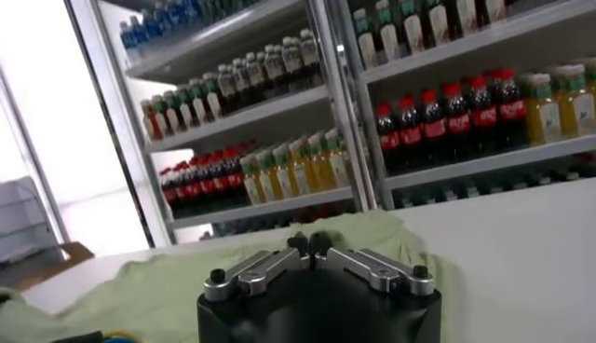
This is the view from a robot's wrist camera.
Tell me how far into the scene the point at (99, 68) sits, measured from the camera. Answer in metres. Reply in plain English.
The estimated depth of the point at (99, 68) from the camera is 2.20 m.

What's the camera depth reading for the point at (265, 143) (metres)? Reply in plain English.
The estimated depth of the point at (265, 143) from the camera is 1.51 m.

Is it the point at (282, 57) or the point at (168, 178) that's closer to the camera? Reply in plain English.
The point at (282, 57) and the point at (168, 178) differ in depth, and the closer of them is the point at (282, 57).

Would you say the point at (440, 290) or the point at (293, 125) is farther from the camera? Reply in plain English.
In terms of distance to the camera, between the point at (440, 290) and the point at (293, 125) the larger belongs to the point at (293, 125).

How far is the point at (293, 125) from the point at (282, 57) (metres)? Reply in plain English.
Between the point at (293, 125) and the point at (282, 57), the distance is 0.38 m.

I need the actual distance from the point at (99, 68) to the point at (168, 178), not the on-screen one. Answer in metres. Reply in plain English.
Taking depth into account, the point at (99, 68) and the point at (168, 178) are 1.42 m apart.

Would you say the point at (503, 119) lies more than 2 m from where the camera is?
no

